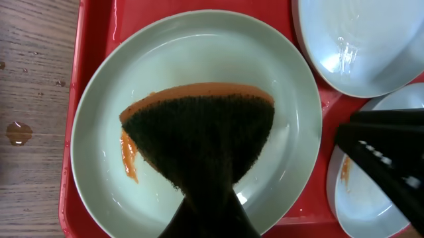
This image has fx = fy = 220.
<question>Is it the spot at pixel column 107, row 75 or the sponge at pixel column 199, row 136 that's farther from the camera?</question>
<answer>The spot at pixel column 107, row 75</answer>
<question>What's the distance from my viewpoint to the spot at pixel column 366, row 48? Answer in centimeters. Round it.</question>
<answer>About 20 centimeters</answer>
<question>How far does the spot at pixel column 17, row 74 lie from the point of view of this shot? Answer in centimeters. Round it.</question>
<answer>About 13 centimeters</answer>
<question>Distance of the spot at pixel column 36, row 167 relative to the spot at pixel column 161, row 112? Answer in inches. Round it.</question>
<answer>About 5 inches</answer>
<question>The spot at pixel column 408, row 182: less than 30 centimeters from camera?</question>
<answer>Yep</answer>
